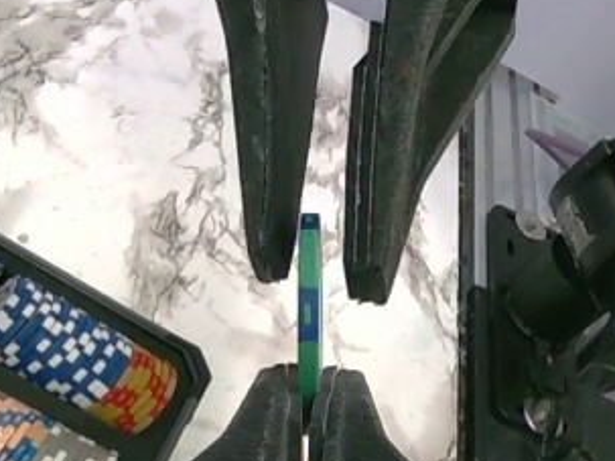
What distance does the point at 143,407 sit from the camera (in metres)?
0.331

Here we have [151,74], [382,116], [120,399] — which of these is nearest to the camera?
[382,116]

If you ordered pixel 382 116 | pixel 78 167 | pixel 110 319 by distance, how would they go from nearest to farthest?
pixel 382 116 → pixel 110 319 → pixel 78 167

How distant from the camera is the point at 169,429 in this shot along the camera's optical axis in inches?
13.34

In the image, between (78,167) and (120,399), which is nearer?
(120,399)

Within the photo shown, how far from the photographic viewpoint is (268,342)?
1.508 ft

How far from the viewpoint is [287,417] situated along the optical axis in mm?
112

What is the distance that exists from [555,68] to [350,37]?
0.214m

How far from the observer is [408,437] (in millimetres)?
461

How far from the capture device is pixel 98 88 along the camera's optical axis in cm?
52.5

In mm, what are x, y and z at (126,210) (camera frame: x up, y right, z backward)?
(11, -105, -473)

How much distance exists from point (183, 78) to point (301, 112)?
1.386 ft

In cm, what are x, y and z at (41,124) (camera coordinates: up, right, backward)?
(6.2, -15.7, -48.5)

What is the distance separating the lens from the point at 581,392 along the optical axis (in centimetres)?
53.9

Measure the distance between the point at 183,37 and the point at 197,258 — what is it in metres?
0.200

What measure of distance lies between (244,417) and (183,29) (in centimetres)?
52.6

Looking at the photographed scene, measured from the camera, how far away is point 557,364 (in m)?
0.539

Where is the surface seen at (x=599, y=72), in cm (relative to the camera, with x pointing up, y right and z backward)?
(15.2, 28.3, -76.5)

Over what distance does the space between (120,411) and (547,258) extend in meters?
0.317

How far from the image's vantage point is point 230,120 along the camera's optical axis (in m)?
0.564

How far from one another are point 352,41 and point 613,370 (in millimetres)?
349

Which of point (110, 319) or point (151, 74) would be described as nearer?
point (110, 319)

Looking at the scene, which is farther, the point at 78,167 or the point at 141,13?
the point at 141,13
